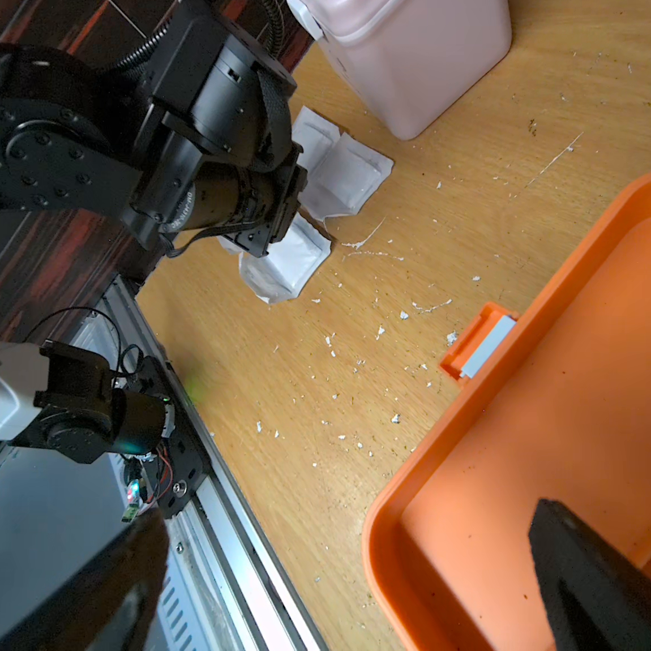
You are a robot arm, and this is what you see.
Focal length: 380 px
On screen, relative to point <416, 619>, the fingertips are higher.
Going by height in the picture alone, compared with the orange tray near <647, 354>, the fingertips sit lower.
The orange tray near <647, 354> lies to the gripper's right.
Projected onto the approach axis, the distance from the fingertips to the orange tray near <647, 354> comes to 7.6 cm.
